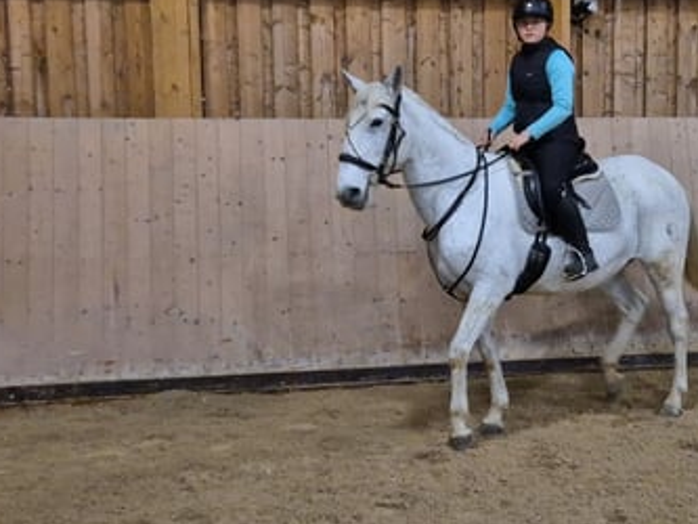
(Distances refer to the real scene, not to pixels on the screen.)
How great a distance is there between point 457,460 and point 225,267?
2.05m

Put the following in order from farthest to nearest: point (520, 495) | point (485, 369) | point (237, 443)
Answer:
point (485, 369)
point (237, 443)
point (520, 495)

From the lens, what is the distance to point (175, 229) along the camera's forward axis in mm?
5283

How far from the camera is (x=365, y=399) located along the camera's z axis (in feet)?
15.9

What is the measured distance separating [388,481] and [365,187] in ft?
3.93

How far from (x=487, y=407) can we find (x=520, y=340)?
77 cm

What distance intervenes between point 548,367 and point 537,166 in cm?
158

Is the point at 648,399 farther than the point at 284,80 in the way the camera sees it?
No

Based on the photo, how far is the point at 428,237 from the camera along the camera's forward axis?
4.01m

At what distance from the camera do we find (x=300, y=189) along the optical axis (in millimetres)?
5370

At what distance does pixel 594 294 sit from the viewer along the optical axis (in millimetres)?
5324

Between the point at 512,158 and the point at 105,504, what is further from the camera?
the point at 512,158

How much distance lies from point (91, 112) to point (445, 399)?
2962 millimetres

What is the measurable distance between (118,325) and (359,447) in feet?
5.94

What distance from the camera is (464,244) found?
3993mm

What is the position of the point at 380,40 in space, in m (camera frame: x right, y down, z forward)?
(0.23, -1.50, 6.12)

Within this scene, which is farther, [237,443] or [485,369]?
[485,369]

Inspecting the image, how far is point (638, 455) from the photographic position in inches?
146

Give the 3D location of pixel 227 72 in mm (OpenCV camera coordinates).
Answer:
(-769, -1240, 6054)

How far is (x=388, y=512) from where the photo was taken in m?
3.26

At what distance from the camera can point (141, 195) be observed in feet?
17.4

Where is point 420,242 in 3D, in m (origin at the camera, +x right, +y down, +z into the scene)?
(0.43, -0.12, 5.30)

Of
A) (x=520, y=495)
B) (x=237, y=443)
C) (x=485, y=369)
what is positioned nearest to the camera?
(x=520, y=495)
